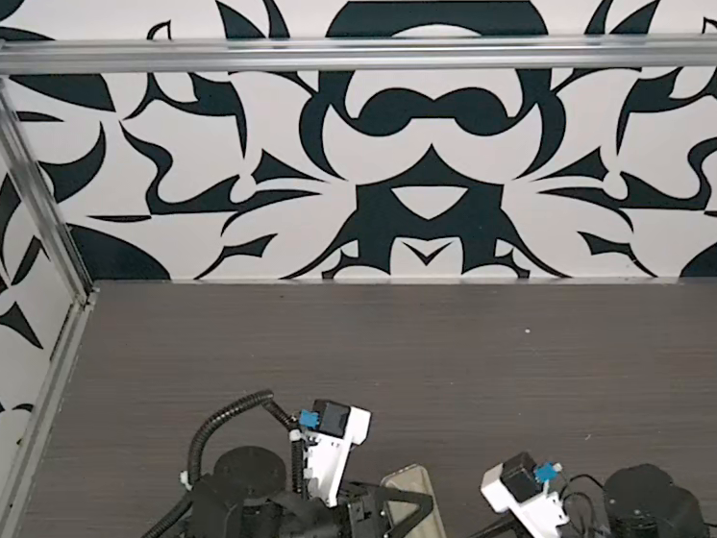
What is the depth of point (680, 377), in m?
1.131
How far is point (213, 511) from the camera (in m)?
0.533
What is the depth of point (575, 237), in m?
1.213
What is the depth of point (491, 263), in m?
1.253
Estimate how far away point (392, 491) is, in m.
0.660
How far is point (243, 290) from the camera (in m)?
1.233
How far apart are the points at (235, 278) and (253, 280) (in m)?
0.030
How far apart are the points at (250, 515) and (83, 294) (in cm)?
85.3
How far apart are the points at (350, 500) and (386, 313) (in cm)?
67.2
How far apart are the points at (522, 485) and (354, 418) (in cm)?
15.9
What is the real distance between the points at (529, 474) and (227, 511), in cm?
25.1
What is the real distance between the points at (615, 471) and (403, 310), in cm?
67.8
